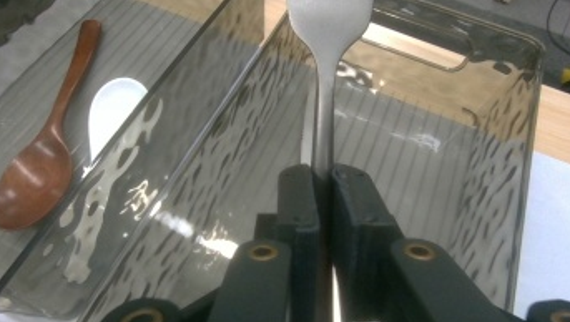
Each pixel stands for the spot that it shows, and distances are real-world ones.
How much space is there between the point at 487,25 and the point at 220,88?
18.2 cm

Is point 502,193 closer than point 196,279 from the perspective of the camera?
Yes

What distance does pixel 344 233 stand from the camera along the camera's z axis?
0.078 metres

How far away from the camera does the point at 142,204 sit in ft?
0.720

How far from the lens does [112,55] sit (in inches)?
11.54

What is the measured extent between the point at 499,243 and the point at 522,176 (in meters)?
0.036

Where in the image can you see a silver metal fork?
[328, 39]

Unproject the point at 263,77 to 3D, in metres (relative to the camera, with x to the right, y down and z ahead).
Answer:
(-0.013, -0.051, 0.222)

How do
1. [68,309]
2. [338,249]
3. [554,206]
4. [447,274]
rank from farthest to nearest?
[554,206], [68,309], [338,249], [447,274]

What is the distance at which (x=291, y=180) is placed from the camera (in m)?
0.087

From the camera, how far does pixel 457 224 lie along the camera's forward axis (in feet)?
0.771

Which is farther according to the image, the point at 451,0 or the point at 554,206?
the point at 451,0

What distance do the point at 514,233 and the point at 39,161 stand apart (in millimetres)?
269

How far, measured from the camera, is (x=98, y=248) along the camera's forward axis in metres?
0.194

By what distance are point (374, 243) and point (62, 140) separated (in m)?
0.237

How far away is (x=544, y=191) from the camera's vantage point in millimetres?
259

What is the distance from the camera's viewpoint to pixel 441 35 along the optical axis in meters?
0.247

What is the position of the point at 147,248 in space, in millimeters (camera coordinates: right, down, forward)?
(-61, 39, 160)
